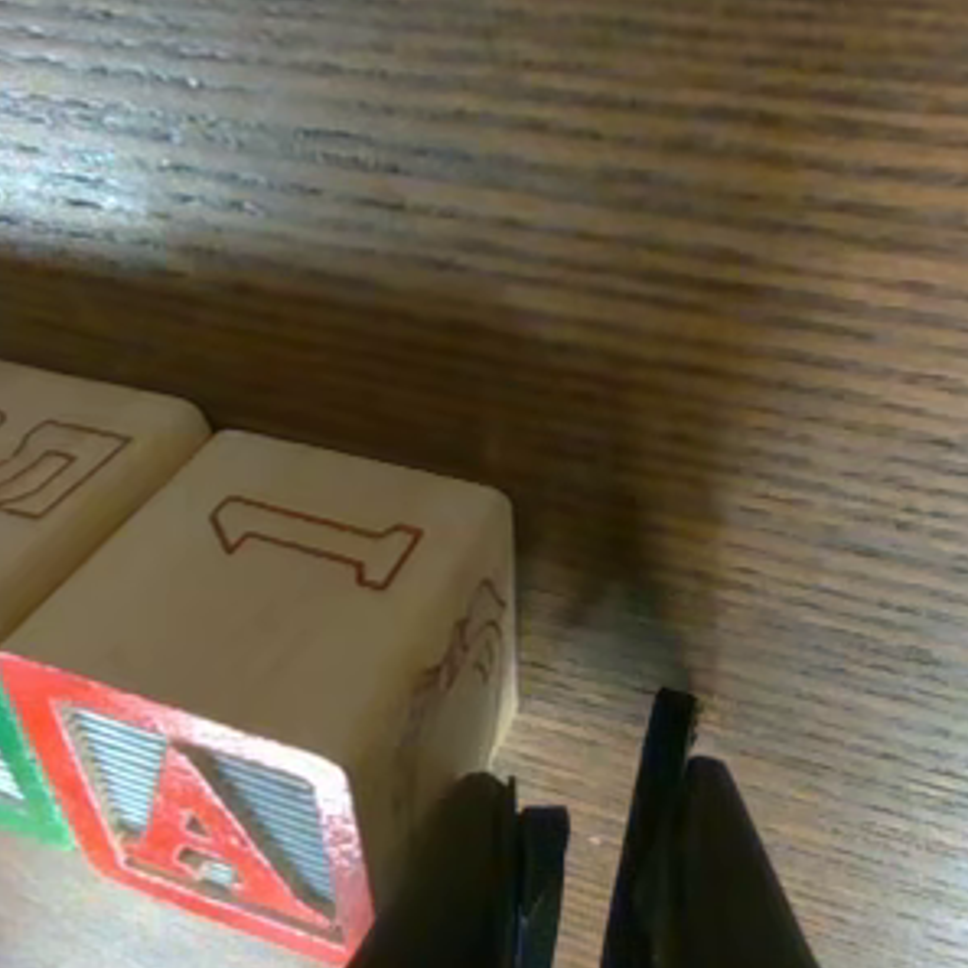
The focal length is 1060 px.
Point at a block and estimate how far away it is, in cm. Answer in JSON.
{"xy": [259, 676], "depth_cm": 7.7}
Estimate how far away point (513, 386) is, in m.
0.086
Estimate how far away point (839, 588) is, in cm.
8.6
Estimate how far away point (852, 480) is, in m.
0.080
